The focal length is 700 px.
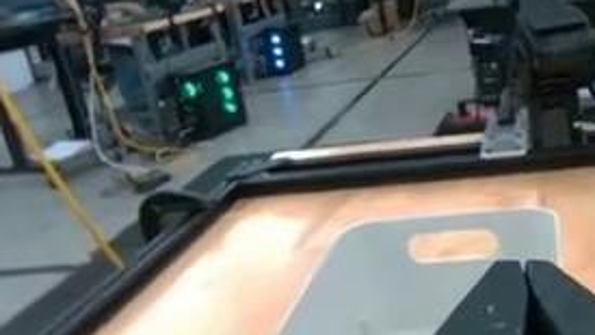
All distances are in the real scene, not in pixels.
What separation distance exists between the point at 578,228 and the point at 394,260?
0.204 metres

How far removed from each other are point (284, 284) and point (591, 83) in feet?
1.279

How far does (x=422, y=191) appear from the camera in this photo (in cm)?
72.8

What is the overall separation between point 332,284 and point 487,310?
0.344 meters

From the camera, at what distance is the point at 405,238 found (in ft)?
1.471

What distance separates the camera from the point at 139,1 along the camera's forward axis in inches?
199.83

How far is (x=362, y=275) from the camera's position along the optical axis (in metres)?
0.452

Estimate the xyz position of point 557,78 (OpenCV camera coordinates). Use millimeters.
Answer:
(273, -95, 705)

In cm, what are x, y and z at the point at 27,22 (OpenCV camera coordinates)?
(-148.1, -82.0, 441.1)

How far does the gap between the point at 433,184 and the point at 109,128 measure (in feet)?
14.571

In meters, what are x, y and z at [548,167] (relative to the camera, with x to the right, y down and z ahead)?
(0.265, 0.000, 0.708)

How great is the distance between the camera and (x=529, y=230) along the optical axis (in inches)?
16.41

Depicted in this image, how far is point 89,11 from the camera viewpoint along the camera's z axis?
15.262 feet

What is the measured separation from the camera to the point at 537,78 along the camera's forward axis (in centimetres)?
71.0

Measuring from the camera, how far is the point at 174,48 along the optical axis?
5.341m

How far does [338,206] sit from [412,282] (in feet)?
0.944

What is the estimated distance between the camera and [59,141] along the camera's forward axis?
4901 millimetres

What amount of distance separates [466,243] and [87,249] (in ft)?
10.189
